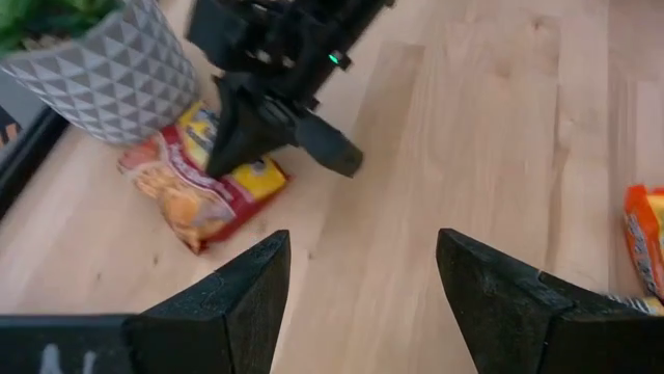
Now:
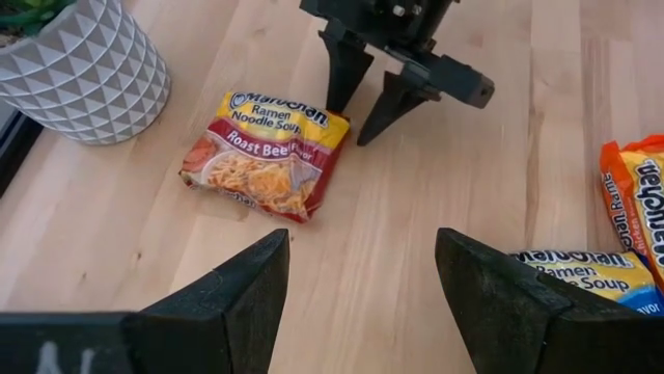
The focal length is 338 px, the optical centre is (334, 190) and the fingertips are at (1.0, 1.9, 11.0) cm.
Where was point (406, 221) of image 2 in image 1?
[426, 247]
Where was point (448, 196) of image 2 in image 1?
[469, 224]
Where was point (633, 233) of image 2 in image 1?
[656, 278]
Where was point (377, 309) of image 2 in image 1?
[393, 330]
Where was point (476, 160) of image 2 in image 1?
[499, 191]
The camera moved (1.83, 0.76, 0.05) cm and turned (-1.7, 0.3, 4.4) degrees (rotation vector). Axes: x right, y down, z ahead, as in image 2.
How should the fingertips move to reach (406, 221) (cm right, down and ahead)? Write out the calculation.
In image 1: (426, 247)
Lens distortion: small
With the camera's turn undone = (426, 247) rotated by (1.7, -0.3, -4.4) degrees = (427, 230)
Parallax in x = 427 − 406 = 21 px
Pixels from centre = 427 − 334 = 93 px
Depth = (focal length × move right − pixels from centre × move ahead) / parallax = (338 × 1.83 − 93 × 0.05) / 21 = (618.54 − 4.65) / 21 = 613.89 / 21 = 29.2 cm
Right of the camera = (x − centre x) × depth / focal length = (406 − 334) × 29.2 / 338 = 6.2 cm
Down from the camera = (y − centre y) × depth / focal length = (221 − 190) × 29.2 / 338 = 2.7 cm
Offset = (right, down, depth) − fingertips = (6.2, 2.7, 29.2) − (1.0, 1.9, 11.0) = (5.2, 0.8, 18.2) cm
Is that point where the fingertips would close? no
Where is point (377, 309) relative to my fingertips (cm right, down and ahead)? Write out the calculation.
In image 1: (393, 330)
Lens distortion: small
With the camera's turn undone = (393, 330) rotated by (1.7, -0.3, -4.4) degrees = (401, 313)
Parallax in x = 401 − 377 = 24 px
Pixels from centre = 401 − 334 = 67 px
Depth = (focal length × move right − pixels from centre × move ahead) / parallax = (338 × 1.83 − 67 × 0.05) / 24 = (618.54 − 3.35) / 24 = 615.19 / 24 = 25.6 cm
Right of the camera = (x − centre x) × depth / focal length = (377 − 334) × 25.6 / 338 = 3.3 cm
Down from the camera = (y − centre y) × depth / focal length = (309 − 190) × 25.6 / 338 = 9.0 cm
Offset = (right, down, depth) − fingertips = (3.3, 9.0, 25.6) − (1.0, 1.9, 11.0) = (2.3, 7.1, 14.6) cm
Is that point where the fingertips would close? no
